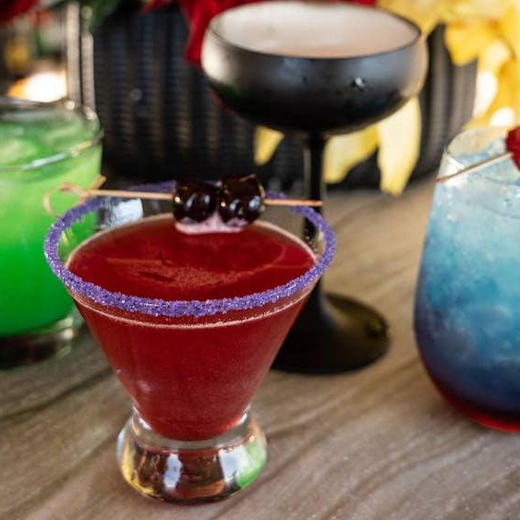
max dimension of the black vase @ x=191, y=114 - 19.5 centimetres
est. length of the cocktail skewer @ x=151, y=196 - 10.9 centimetres
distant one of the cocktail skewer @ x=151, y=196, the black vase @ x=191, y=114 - The black vase
